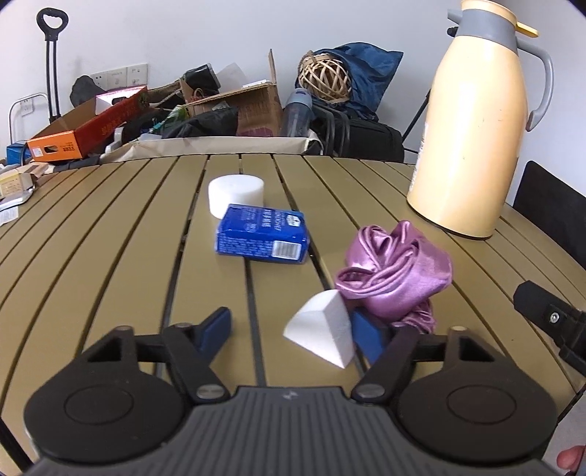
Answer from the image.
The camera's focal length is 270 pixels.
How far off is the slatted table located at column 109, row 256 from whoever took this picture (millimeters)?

210 millimeters

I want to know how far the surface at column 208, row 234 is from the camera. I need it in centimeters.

25.3 centimeters

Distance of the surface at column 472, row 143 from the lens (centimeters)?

24.0 centimeters

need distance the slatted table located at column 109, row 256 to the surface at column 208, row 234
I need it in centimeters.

9.9 centimeters

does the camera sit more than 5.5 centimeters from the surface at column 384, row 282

Yes

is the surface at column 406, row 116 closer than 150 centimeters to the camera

Yes

